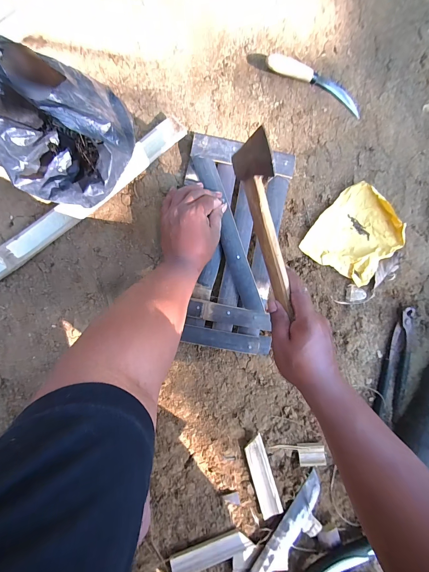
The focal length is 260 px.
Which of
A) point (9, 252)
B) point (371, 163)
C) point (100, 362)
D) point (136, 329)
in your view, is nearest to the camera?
point (100, 362)

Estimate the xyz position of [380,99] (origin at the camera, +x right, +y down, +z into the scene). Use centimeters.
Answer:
(32.8, -36.9, 52.2)

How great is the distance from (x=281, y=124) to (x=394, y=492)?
1.813 ft

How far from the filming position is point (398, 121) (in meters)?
0.524

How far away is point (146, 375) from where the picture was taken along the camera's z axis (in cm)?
22.5

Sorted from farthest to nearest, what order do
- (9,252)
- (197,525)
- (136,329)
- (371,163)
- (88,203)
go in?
(371,163) > (197,525) > (9,252) > (88,203) > (136,329)

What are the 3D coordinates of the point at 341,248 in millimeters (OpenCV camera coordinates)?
(242, -71, 502)

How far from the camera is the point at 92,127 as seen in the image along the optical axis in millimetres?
304

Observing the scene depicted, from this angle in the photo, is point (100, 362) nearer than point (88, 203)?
Yes

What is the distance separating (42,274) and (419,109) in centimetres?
78.0

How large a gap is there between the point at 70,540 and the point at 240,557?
0.494m

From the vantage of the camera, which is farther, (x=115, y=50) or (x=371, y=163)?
(x=371, y=163)

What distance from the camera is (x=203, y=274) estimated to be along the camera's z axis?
439mm

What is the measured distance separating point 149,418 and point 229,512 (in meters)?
0.404

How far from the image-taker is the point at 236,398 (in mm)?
472

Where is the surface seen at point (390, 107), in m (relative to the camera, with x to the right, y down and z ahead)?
(0.348, -0.352, 0.522)

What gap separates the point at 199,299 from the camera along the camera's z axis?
43.5 centimetres

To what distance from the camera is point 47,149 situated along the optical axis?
0.394 m

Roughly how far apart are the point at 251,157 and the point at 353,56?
0.470m

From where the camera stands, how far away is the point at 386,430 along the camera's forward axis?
0.290 m

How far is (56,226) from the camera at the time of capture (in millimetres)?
419

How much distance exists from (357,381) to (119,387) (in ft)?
1.546

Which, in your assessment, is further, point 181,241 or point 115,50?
point 115,50
